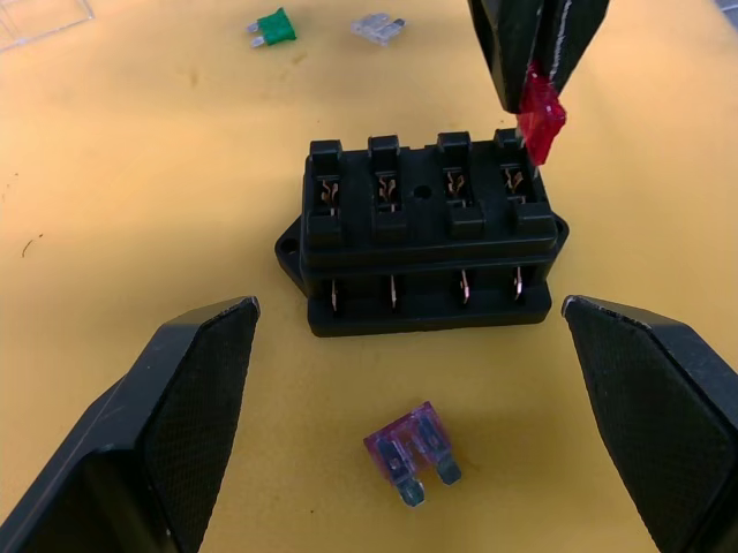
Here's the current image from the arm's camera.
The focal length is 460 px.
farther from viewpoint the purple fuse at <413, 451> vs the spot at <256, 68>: The spot at <256, 68>
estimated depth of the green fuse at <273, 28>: 196mm
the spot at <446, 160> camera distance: 120mm
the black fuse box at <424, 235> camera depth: 113mm
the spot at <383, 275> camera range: 116mm
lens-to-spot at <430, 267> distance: 115mm
